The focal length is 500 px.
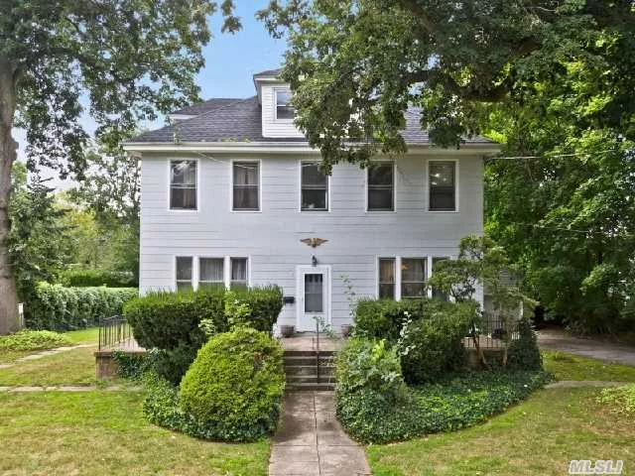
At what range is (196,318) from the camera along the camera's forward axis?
9406 mm

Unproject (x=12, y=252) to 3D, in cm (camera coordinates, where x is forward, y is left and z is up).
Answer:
(1664, 1006, -47)

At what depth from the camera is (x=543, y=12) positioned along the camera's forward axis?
8305 mm

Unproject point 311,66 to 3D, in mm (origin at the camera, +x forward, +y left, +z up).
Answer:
(10547, 135, 3578)

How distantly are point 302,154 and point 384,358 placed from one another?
705cm

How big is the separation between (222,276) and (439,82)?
746 centimetres

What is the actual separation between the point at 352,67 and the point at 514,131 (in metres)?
10.8

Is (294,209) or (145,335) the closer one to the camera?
(145,335)

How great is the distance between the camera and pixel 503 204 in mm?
19641

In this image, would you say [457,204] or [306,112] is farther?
[457,204]

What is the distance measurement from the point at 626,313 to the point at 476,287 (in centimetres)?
401

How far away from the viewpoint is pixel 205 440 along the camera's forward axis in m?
7.16

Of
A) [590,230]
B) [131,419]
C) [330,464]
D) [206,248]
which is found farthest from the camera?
[590,230]

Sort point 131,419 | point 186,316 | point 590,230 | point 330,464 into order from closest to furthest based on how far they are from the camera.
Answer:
1. point 330,464
2. point 131,419
3. point 186,316
4. point 590,230

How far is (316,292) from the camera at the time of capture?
1367cm

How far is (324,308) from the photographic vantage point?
1363 cm

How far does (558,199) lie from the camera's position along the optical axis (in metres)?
17.2

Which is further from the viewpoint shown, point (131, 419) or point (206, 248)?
point (206, 248)

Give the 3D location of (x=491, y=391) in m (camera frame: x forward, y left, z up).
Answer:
(9.08, -3.13, -2.76)

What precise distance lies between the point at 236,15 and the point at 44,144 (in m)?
11.4

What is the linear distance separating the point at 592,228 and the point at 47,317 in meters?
20.4

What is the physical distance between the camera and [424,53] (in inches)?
345

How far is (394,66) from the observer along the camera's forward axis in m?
9.10
